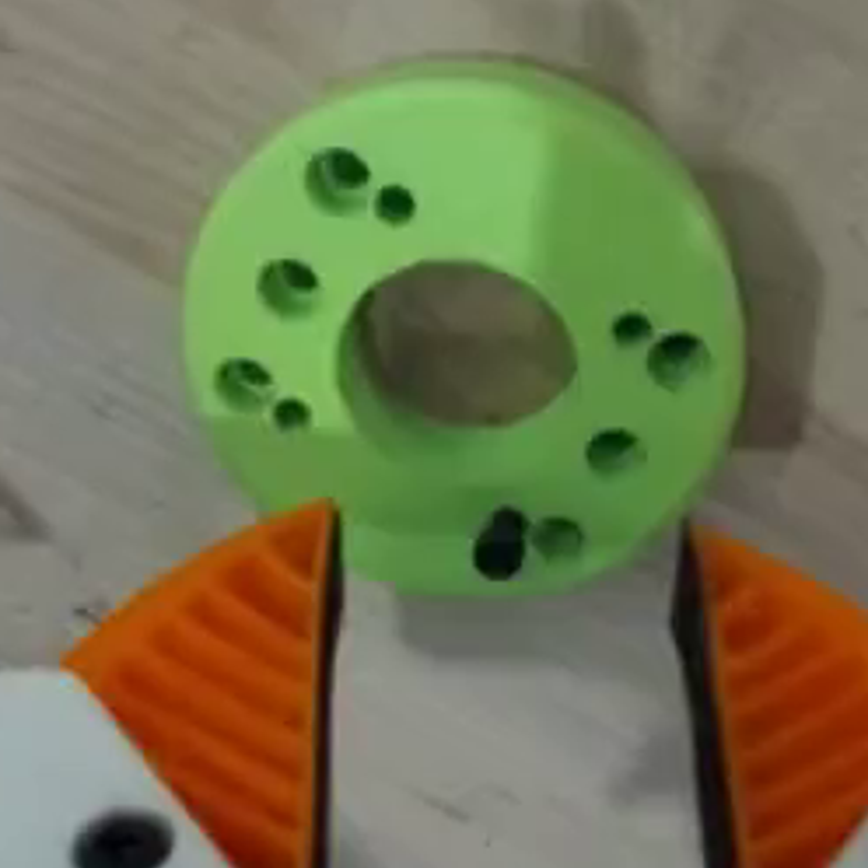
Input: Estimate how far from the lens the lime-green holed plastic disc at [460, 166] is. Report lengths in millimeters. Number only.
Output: 182
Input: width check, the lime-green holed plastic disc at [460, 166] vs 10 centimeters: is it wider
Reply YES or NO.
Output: NO
